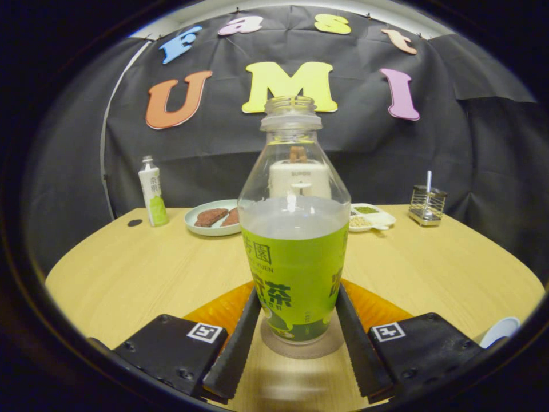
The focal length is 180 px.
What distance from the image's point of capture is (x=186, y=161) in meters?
0.606

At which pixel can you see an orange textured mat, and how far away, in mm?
(217, 309), 98 mm

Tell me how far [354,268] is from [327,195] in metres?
0.227

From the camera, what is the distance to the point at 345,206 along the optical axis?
0.296ft

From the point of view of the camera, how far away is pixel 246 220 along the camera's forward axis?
0.300 feet

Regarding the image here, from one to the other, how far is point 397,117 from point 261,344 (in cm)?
83.7

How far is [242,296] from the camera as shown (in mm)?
119

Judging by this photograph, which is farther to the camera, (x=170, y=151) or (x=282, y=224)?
(x=170, y=151)

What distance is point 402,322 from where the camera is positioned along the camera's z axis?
0.180 feet

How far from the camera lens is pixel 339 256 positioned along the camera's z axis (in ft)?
0.301

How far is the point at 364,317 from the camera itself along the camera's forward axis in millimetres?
76

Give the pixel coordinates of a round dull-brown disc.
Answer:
(278, 348)

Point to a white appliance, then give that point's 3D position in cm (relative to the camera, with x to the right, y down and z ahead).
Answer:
(297, 177), at (1.1, -1.5, 8.6)

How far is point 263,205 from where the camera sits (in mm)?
87

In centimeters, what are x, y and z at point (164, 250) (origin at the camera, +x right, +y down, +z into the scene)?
(-23.3, 10.2, 32.2)

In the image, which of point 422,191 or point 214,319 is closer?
point 214,319

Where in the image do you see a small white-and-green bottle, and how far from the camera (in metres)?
(152, 193), 0.404 metres

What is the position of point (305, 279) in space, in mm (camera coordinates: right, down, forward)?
(15, 43, 86)

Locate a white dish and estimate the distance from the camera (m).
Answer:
(372, 217), 0.411 m

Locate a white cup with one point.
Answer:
[500,331]

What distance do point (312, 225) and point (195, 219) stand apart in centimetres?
44.1

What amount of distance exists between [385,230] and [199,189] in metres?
0.610

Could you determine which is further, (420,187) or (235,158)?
(235,158)
